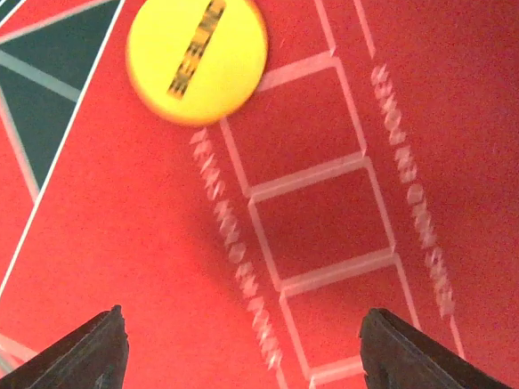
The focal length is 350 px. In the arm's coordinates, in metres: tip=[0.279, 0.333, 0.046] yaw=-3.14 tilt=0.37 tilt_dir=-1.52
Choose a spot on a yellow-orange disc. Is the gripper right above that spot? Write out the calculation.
Yellow-orange disc: pixel (196, 56)
Spot straight below the gripper: (245, 287)
Gap right in the image ≈ -0.017 m
Gap up in the image ≈ 0.084 m
Image right, in the arm's axes = (cos(yaw), sin(yaw)) = (cos(-3.14), sin(-3.14)) = (-1.000, -0.002)
Image up, in the arm's axes = (-sin(yaw), cos(yaw)) = (0.002, -1.000)
Move = gap right × image right + gap up × image up = -0.017 × (-1.000, -0.002) + 0.084 × (0.002, -1.000) = (0.017, -0.084) m
Goal = tip + move = (0.279, 0.333) + (0.017, -0.084) = (0.296, 0.249) m
Length of the move = √(0.017² + (-0.084)²) = 0.086 m
Lined up (within 0.02 m)? 0.086 ≥ 0.02, so no
